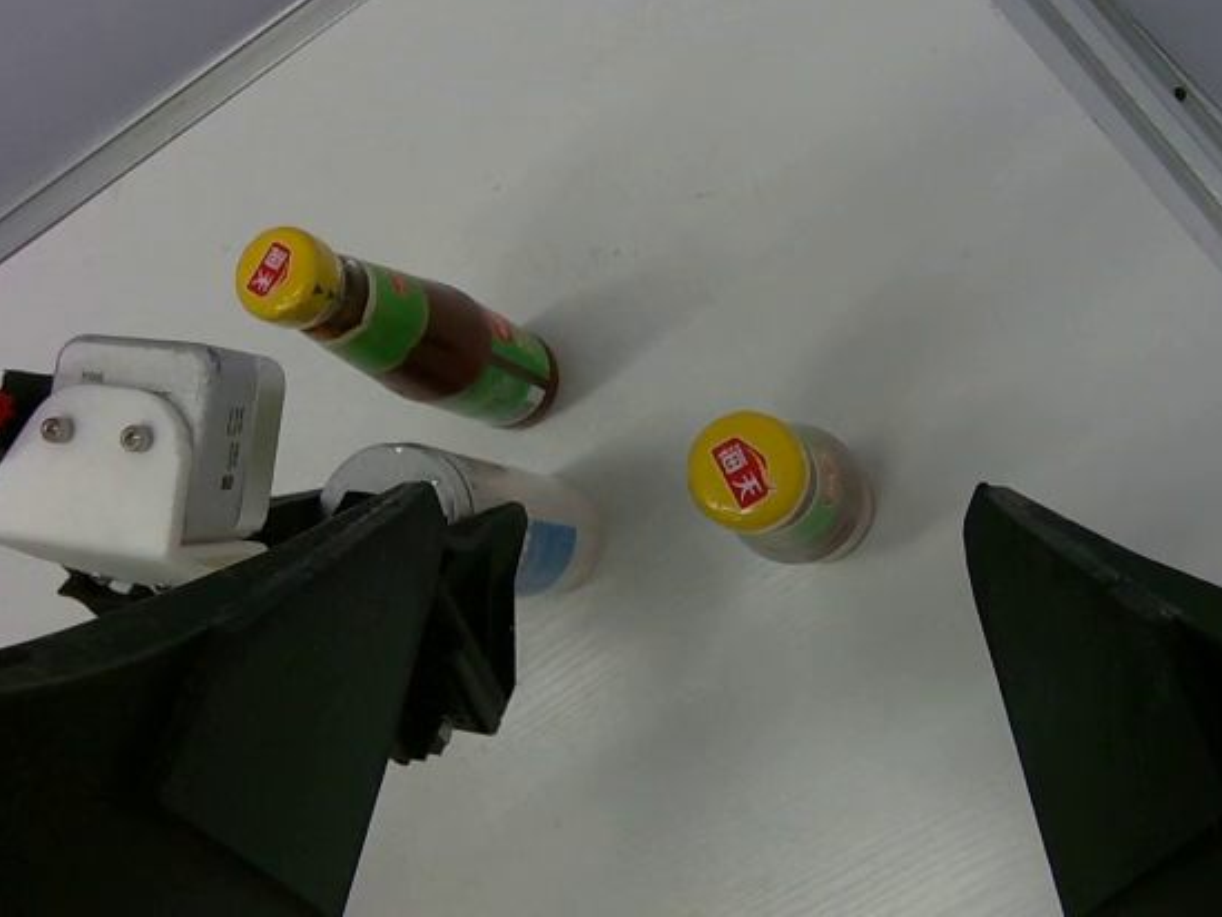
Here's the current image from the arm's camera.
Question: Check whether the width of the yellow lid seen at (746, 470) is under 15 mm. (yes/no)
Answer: no

